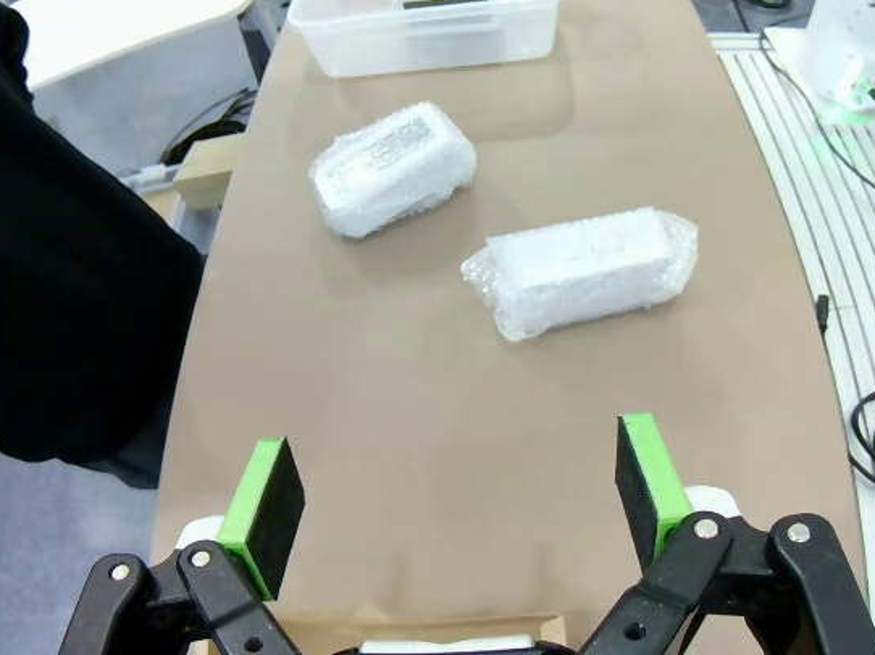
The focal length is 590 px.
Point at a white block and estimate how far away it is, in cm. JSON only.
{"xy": [549, 276], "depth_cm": 43.3}
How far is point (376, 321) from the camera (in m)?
0.524
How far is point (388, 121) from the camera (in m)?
0.566
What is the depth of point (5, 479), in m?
1.480
